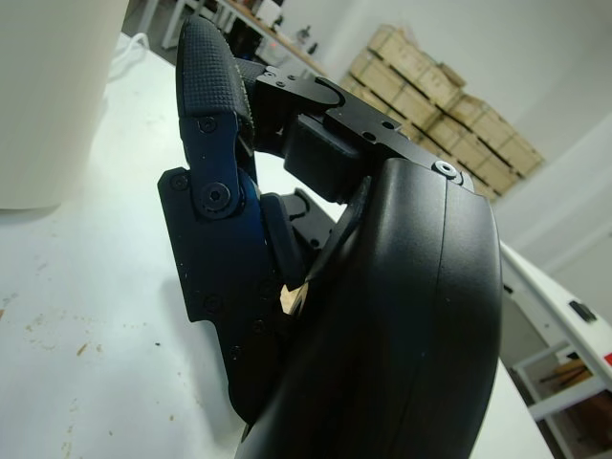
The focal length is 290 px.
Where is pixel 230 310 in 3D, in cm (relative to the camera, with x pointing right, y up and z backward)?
(-1.8, -2.2, -7.5)

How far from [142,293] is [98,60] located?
5.52 inches

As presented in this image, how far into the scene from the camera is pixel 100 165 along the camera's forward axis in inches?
10.07

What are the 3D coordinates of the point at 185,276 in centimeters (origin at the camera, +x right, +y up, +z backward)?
(-2.9, -1.3, -7.5)

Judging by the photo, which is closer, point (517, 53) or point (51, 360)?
point (51, 360)

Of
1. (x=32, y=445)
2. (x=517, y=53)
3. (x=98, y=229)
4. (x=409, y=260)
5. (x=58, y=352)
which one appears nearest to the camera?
(x=409, y=260)

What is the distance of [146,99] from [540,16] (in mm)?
3829

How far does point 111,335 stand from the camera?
16.7 centimetres

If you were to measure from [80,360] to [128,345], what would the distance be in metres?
0.02

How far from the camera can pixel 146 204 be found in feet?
0.83

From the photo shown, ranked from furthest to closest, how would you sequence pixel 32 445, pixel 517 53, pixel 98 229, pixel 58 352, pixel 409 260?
pixel 517 53 → pixel 98 229 → pixel 58 352 → pixel 32 445 → pixel 409 260

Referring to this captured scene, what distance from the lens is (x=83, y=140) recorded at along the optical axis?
17.8 centimetres

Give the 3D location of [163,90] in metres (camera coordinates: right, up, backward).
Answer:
(-0.205, 0.208, -0.440)

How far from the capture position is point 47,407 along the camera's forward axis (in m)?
0.13

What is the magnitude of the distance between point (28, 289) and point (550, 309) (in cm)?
155.2

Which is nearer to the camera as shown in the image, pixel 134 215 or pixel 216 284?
pixel 216 284

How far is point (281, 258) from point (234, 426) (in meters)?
0.15

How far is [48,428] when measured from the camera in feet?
0.41

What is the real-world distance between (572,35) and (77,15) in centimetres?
416.3

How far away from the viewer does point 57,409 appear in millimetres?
131

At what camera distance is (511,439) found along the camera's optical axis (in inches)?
12.66

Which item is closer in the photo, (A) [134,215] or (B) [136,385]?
(B) [136,385]

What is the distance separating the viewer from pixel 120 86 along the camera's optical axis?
0.38 m
